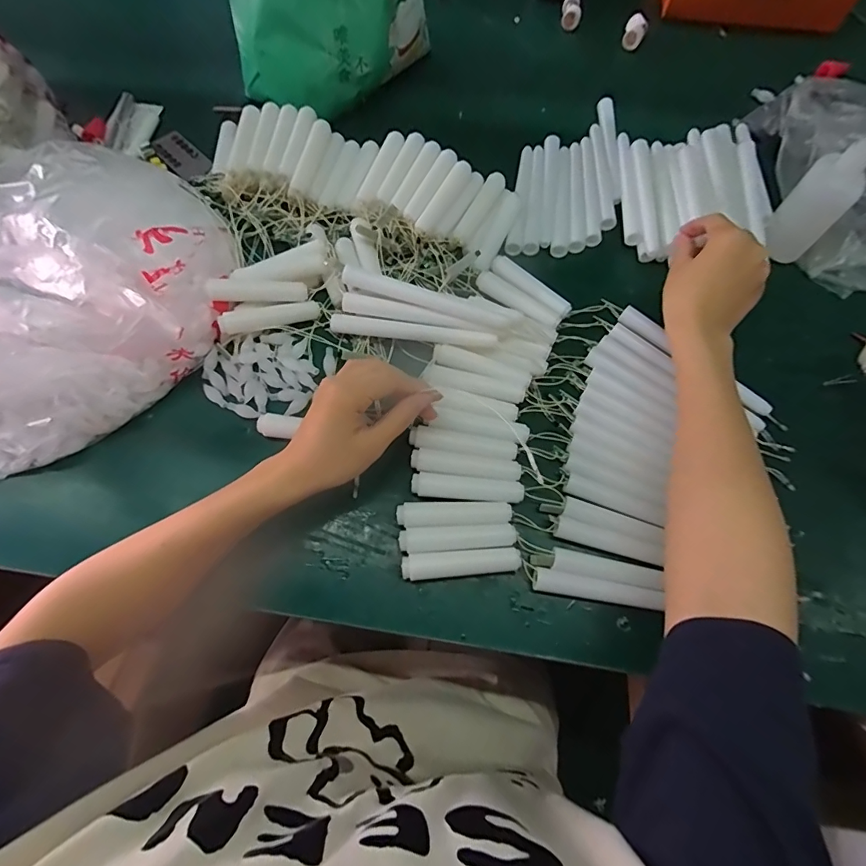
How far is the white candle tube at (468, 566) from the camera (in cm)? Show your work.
Edges: (401, 569), (520, 558)
Physical size ~ 9.1 cm
Size in pixels = sqrt((520 - 401)**2 + (569 - 558)**2) = 120 px
Focal length ~ 460 px
Distance from the camera = focal length * physical size / size in pixels = 460 * 9.1 / 120 = 34.9 cm
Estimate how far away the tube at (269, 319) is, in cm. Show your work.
Edges: (218, 324), (320, 309)
Physical size ~ 9.7 cm
Size in pixels = sqrt((320 - 218)**2 + (324 - 309)**2) = 103 px
Distance from the camera = focal length * physical size / size in pixels = 460 * 9.7 / 103 = 43.3 cm
